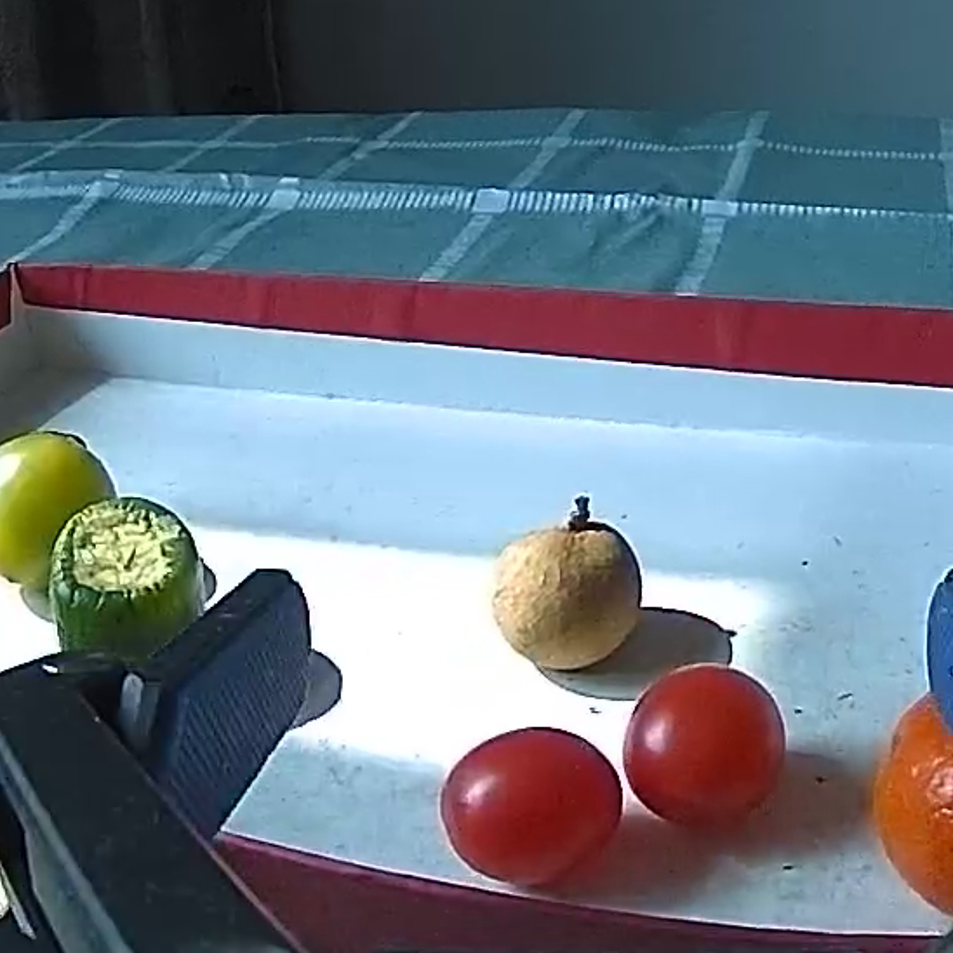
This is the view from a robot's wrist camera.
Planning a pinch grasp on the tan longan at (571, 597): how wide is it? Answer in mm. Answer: That'd be about 29 millimeters.
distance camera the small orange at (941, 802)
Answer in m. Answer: The camera is 0.172 meters from the small orange at (941, 802).
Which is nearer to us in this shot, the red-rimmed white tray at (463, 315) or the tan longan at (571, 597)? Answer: Pretty sure it's the tan longan.
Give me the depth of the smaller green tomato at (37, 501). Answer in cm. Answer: It's about 25.6 centimeters away.
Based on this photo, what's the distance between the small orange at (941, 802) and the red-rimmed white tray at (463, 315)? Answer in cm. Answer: Best guess: 19.9 centimeters.
